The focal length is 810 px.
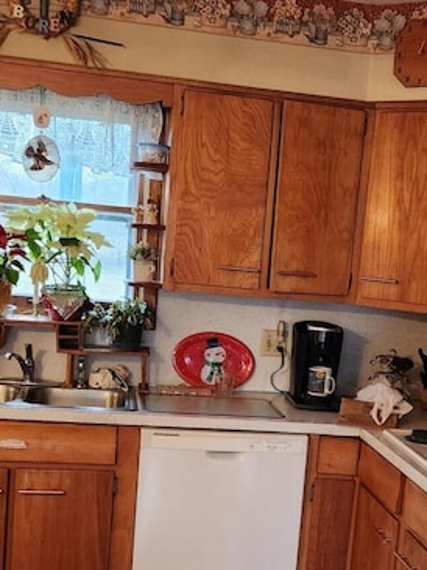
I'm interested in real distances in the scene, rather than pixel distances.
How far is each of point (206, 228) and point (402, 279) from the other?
2.61ft

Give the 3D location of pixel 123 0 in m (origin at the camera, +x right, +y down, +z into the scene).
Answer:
(-0.33, -1.05, 3.21)

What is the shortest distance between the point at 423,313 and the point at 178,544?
4.72 feet

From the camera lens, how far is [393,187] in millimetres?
3196

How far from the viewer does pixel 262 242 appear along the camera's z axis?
10.6 ft

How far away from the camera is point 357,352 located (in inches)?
140

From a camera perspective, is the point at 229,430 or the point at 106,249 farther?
the point at 106,249

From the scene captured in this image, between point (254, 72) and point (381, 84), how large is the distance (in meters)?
0.50

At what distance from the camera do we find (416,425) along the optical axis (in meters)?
2.98

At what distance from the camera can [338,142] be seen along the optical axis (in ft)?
10.7

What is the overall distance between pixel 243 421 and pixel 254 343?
0.67m

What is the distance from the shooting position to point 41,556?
9.32 ft

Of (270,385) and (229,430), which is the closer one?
(229,430)

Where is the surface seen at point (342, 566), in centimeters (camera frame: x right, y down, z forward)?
(49, 108, 297)

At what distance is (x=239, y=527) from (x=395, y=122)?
168cm

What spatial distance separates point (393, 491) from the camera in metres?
2.58

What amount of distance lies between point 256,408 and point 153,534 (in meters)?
0.64

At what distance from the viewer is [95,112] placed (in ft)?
11.1

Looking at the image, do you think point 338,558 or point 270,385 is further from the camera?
point 270,385

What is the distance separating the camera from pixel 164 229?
10.7 ft

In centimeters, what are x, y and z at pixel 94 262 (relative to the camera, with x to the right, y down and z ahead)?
(-48, -8, 335)
